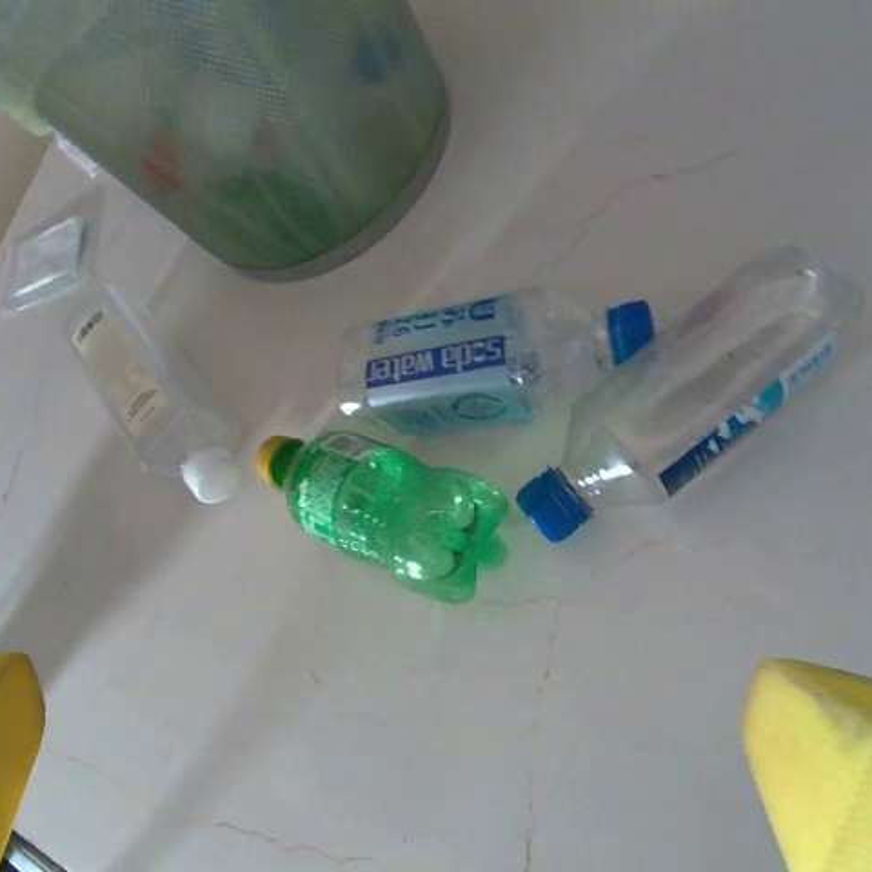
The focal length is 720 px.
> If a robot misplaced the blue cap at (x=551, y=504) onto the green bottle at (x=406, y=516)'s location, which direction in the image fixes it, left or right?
right
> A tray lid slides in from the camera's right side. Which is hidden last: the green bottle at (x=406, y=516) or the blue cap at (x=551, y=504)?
the green bottle
